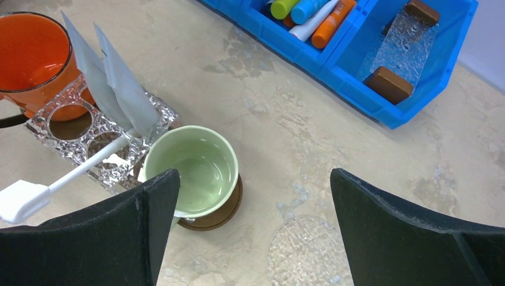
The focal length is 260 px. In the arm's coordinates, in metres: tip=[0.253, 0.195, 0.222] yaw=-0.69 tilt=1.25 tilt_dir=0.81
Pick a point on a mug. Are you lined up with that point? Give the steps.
Mug: at (39, 71)
Spot straight below the gripper: (227, 208)
Gap right in the image ≈ -0.235 m
Gap up in the image ≈ 0.156 m
Image right, in the arm's axes = (cos(yaw), sin(yaw)) = (cos(-0.69), sin(-0.69)) = (0.771, -0.637)
Image up, in the arm's axes = (-sin(yaw), cos(yaw)) = (0.637, 0.771)
Move = gap right × image right + gap up × image up = -0.235 × (0.771, -0.637) + 0.156 × (0.637, 0.771) = (-0.082, 0.270) m
New position = tip + move = (0.253, 0.195) + (-0.082, 0.270) = (0.171, 0.465) m
Distance to move = √((-0.082)² + 0.270²) = 0.282 m
Lined up (within 0.02 m)? 0.282 ≥ 0.02, so no
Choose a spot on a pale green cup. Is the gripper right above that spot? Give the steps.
Pale green cup: at (192, 150)
Spot straight below the gripper: (227, 208)
Gap right in the image ≈ -0.047 m
Gap up in the image ≈ 0.063 m
Image right, in the arm's axes = (cos(yaw), sin(yaw)) = (cos(-0.69), sin(-0.69)) = (0.771, -0.637)
Image up, in the arm's axes = (-sin(yaw), cos(yaw)) = (0.637, 0.771)
Move = gap right × image right + gap up × image up = -0.047 × (0.771, -0.637) + 0.063 × (0.637, 0.771) = (0.004, 0.079) m
New position = tip + move = (0.253, 0.195) + (0.004, 0.079) = (0.257, 0.274) m
Distance to move = √(0.004² + 0.079²) = 0.079 m
Lined up (within 0.02 m)? 0.079 ≥ 0.02, so no
